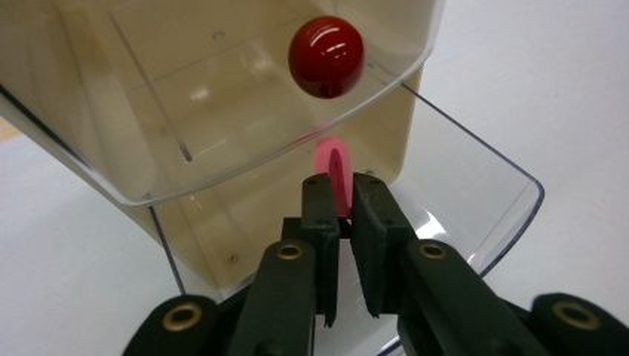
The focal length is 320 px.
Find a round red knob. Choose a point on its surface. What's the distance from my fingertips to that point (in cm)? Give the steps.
Where the fingertips would meet: pixel (343, 196), depth: about 11.2 cm
Round red knob: pixel (327, 52), depth: about 6.7 cm
Ahead = object depth - fingertip depth = 6.7 - 11.2 = -4.5 cm
Right of the fingertips: about -0.8 cm
Down from the fingertips: about -3.3 cm
Straight-line distance = sqrt(ahead^2 + right^2 + down^2) = sqrt((-4.5)^2 + (-0.8)^2 + (-3.3)^2) = 5.6 cm
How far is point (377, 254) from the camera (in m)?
0.076
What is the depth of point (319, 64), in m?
0.068
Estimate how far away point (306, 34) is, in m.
0.067
